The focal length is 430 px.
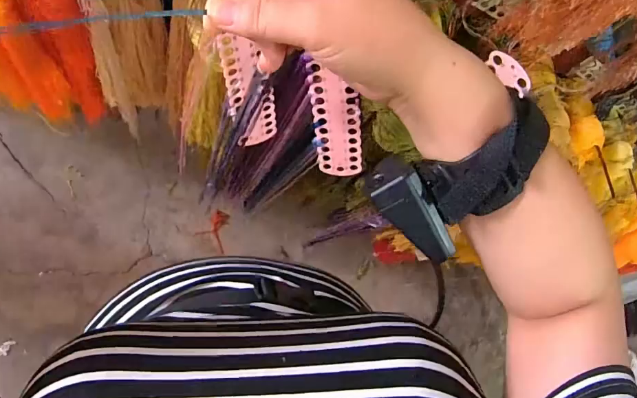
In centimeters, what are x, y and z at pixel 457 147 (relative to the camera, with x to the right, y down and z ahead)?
(7.8, -2.7, 22.6)

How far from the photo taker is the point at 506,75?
0.435m

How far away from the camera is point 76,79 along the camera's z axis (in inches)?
28.09

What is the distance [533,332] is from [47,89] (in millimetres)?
859

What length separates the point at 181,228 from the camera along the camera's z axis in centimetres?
131.7

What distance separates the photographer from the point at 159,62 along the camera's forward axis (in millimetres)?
694

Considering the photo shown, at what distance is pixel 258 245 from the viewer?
4.615 feet

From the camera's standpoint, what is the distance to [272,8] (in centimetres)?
18.9

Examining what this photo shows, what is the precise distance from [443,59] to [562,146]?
36.3 centimetres

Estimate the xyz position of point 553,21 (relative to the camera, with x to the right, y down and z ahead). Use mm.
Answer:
(270, -180, 383)

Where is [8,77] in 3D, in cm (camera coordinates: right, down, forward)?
(-59.7, -24.2, 64.3)

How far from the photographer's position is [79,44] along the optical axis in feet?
2.014

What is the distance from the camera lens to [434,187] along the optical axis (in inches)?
9.50

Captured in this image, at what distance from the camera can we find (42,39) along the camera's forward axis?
0.563 metres
